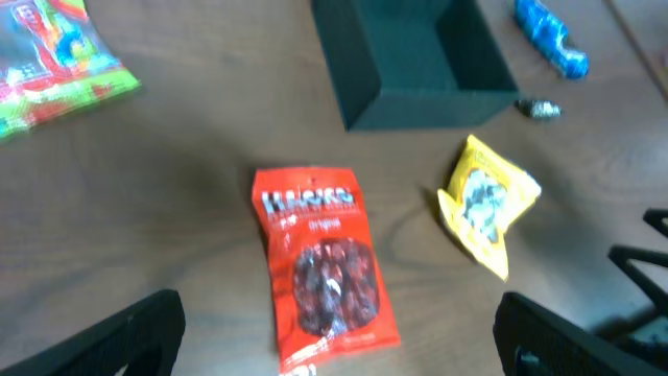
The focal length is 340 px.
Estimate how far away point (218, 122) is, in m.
0.320
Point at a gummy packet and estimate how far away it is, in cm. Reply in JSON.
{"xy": [335, 316], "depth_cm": 26.9}
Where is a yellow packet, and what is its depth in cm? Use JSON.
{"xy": [493, 192], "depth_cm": 37.6}
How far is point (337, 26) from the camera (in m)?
0.370
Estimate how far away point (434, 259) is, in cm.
35.9
